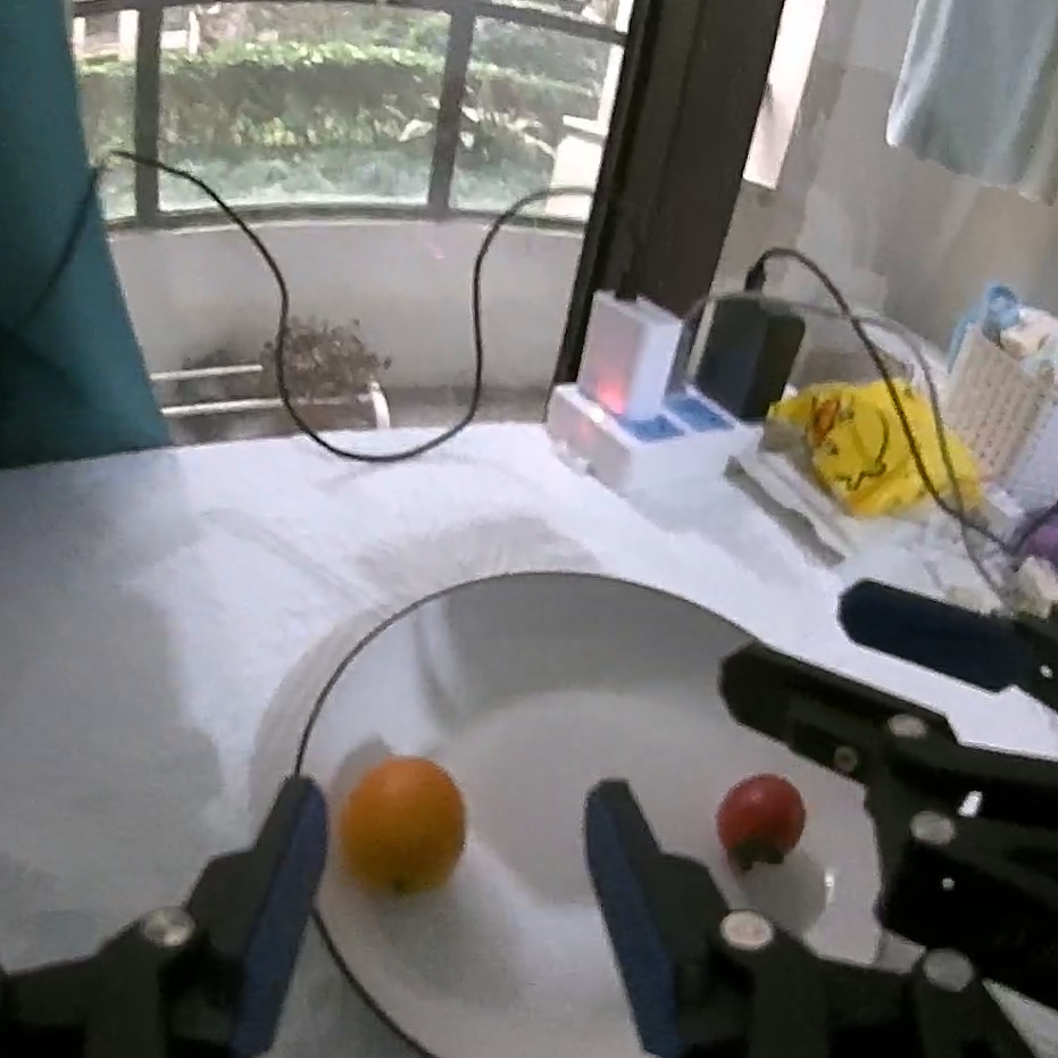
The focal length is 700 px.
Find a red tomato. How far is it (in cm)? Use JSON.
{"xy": [760, 816], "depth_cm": 17.8}
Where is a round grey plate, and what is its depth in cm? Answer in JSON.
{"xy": [567, 1036], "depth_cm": 15.2}
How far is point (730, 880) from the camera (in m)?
0.185
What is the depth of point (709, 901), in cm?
8.4
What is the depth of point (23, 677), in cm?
20.4
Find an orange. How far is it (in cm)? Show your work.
Pixel: (403, 827)
Opposite edges: (393, 756), (408, 895)
Apparent span = √((408 − 393)² + (895 − 756)²) = 140 px
Actual span ≈ 3.5 cm
Depth = focal length × actual span / apparent span = 700 × 3.5 / 140 = 17.5 cm
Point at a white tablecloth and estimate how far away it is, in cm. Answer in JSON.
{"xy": [24, 708], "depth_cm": 19.6}
